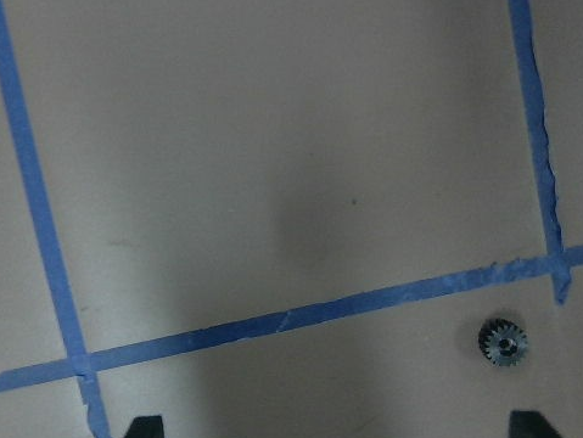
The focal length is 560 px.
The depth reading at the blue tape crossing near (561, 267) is 28 centimeters.
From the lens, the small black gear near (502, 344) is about 28 centimeters away.
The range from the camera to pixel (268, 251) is 28 centimeters.
